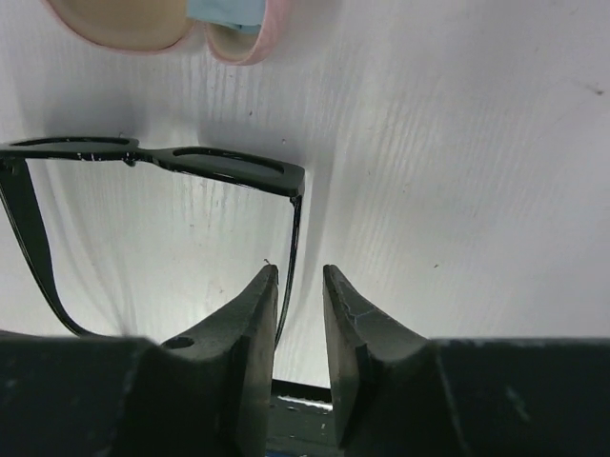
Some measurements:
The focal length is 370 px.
What is the distance between the camera and the surface at (371, 415)? Reply in plain English.
The camera is 0.063 metres from the surface at (371, 415).

the surface at (213, 137) or the surface at (95, 302) nearer to camera
Reply in plain English.
The surface at (213, 137) is nearer the lens.

If you measured from the camera, would the surface at (371, 385) or the surface at (456, 312) be closer? Reply in plain English.
I'd say the surface at (371, 385).

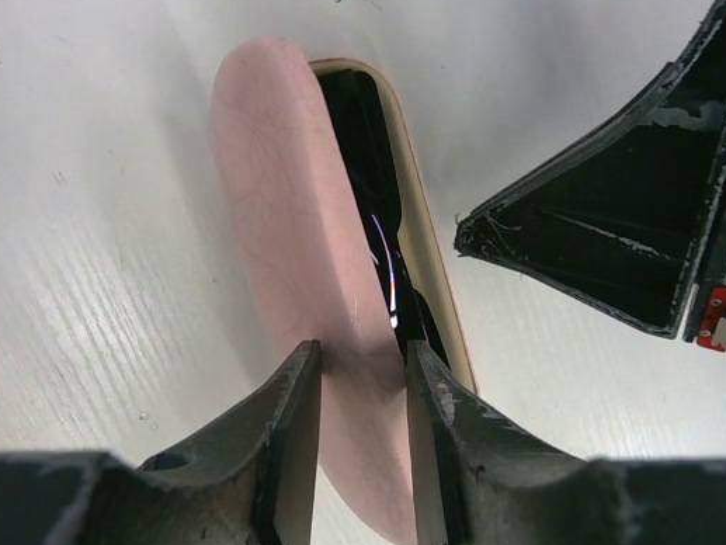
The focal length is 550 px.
What is the distance between the camera and the surface at (111, 346)? Reply in plain English.
The camera is 0.199 metres from the surface at (111, 346).

the surface at (76, 291) or the surface at (452, 169) nearer to camera
Reply in plain English.
The surface at (76, 291) is nearer the lens.

If you measured from the camera, would the surface at (195, 493) or the surface at (44, 311) be closer? Reply in plain English.
I'd say the surface at (195, 493).

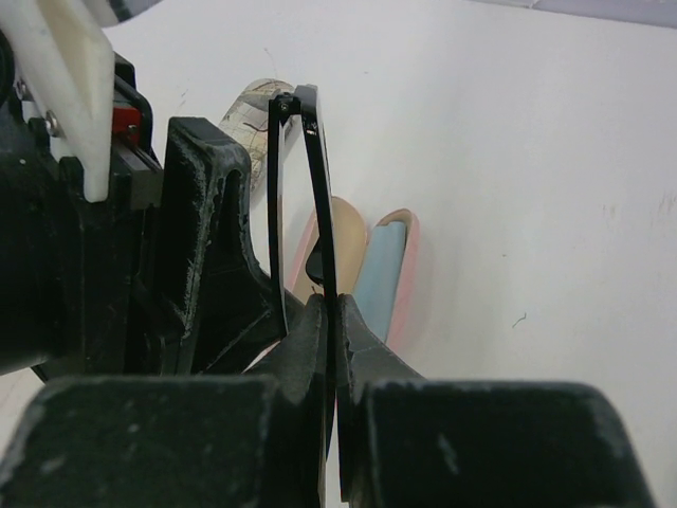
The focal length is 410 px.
What is the distance between the camera and the surface at (404, 87)? Reply in plain English.
The camera is 0.455 metres from the surface at (404, 87).

the surface at (590, 228) or the surface at (258, 491) nearer to camera
Reply in plain English.
The surface at (258, 491) is nearer the lens.

If you measured from the camera, would the surface at (44, 129) or the surface at (476, 202) be closer? Reply in plain English.
I'd say the surface at (44, 129).

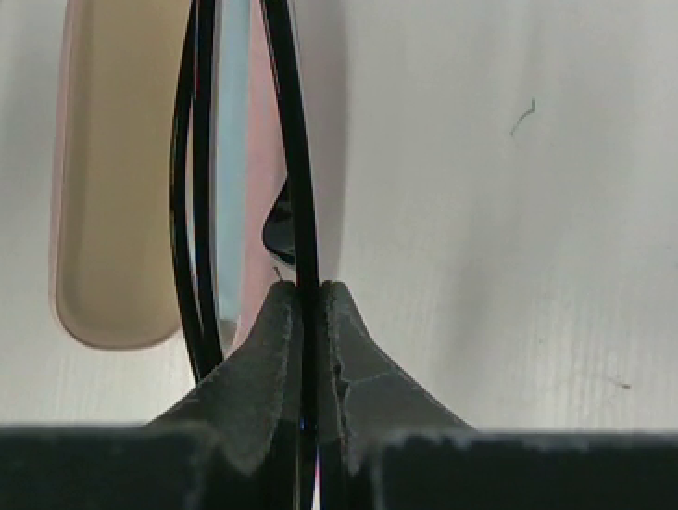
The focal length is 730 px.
What is the distance between the camera and the surface at (619, 234)? Reply in plain English.
The camera is 0.283 metres from the surface at (619, 234).

